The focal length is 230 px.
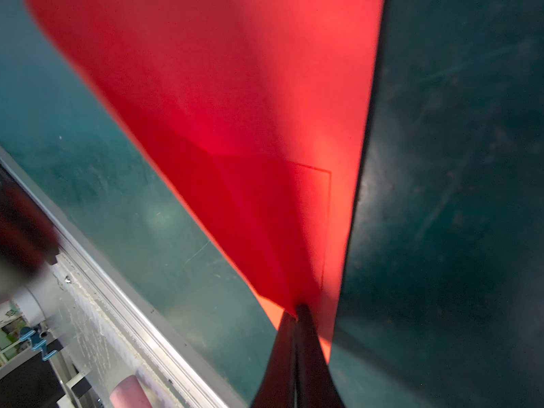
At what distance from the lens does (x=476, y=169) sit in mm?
48

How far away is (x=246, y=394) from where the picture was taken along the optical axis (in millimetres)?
159

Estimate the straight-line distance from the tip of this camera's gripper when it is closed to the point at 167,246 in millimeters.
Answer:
87

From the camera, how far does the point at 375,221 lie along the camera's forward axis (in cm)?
6.5

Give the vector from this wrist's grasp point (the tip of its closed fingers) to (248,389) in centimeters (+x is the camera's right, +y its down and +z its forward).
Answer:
(-2.1, 6.4, 5.7)

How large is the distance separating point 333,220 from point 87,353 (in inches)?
22.74

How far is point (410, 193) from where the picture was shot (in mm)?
57

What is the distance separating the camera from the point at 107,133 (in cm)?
13.5

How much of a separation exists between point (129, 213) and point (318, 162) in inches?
5.55

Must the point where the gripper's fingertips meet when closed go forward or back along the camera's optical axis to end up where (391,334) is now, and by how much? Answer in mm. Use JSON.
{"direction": "back", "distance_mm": 21}

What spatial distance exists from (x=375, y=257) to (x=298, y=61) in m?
0.057

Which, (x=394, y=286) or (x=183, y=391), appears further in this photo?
(x=183, y=391)

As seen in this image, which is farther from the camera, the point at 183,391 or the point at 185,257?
the point at 183,391

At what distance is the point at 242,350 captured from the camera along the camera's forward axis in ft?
0.456

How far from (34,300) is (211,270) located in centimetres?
74.8

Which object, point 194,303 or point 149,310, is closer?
point 194,303

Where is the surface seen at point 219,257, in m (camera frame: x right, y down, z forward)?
(-0.025, 0.024, 0.118)

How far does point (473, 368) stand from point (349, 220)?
0.176 feet

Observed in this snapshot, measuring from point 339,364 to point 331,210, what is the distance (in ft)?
0.217

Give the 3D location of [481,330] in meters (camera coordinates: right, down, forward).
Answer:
(0.057, 0.032, 0.059)

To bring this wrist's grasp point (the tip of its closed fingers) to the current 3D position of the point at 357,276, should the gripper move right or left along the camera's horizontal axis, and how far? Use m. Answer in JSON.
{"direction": "right", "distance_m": 0.022}

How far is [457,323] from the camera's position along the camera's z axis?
0.062 metres

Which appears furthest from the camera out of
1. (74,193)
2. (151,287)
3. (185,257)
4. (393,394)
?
(74,193)

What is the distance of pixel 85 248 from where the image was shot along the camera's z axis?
250 millimetres

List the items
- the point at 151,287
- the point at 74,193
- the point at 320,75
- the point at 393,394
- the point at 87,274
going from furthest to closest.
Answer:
the point at 87,274, the point at 74,193, the point at 151,287, the point at 393,394, the point at 320,75

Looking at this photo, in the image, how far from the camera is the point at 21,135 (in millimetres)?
229

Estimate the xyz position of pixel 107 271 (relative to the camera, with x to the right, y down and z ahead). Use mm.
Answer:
(-155, 59, 235)
